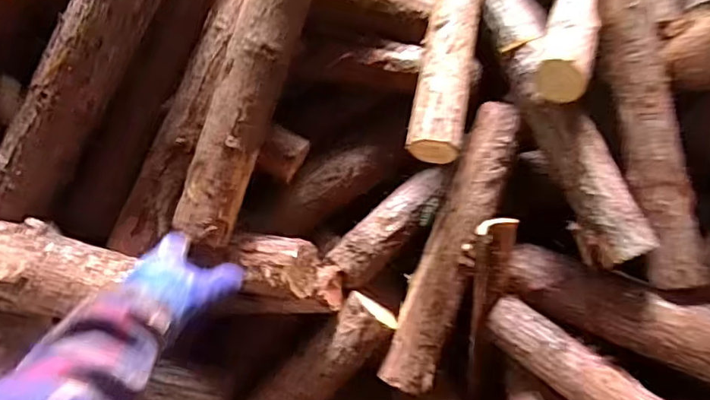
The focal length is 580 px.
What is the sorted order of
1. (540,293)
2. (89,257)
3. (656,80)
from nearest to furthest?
(89,257)
(656,80)
(540,293)

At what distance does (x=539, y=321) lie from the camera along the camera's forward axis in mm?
956

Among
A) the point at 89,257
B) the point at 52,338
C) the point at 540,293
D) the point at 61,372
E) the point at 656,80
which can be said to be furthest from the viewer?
the point at 540,293

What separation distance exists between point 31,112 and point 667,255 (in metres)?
0.95

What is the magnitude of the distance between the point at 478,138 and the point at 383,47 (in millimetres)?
229

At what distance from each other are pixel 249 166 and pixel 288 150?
11.9cm

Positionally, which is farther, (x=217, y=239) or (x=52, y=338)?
(x=217, y=239)

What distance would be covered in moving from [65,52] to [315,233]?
0.47 m

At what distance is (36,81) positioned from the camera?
81.1 cm

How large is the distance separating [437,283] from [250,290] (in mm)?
308

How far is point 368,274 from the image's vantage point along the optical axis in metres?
0.97

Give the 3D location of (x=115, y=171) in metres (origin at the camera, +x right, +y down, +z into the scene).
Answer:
(-0.377, -0.047, 0.935)

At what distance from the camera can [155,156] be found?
0.88 m

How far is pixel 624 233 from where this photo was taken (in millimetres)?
866

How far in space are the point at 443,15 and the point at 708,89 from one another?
0.45 m

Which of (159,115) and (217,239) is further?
(159,115)

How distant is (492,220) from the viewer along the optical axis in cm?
96.2

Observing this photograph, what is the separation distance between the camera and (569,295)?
954 mm

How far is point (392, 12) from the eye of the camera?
3.257 ft

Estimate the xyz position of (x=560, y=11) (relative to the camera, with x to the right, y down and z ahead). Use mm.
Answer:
(367, -337, 997)

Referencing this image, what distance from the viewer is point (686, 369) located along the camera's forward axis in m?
0.86

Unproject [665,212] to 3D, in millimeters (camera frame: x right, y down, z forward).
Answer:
(483, 19, 879)

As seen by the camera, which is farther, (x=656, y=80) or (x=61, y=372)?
(x=656, y=80)
